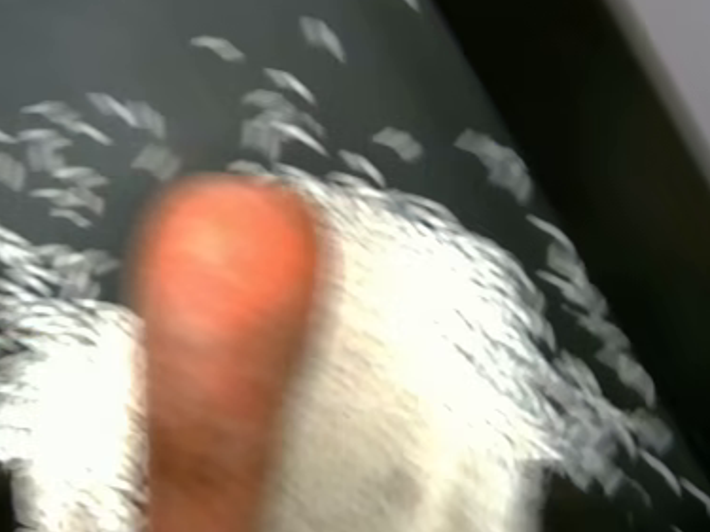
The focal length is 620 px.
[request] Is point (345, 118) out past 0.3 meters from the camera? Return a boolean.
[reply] false
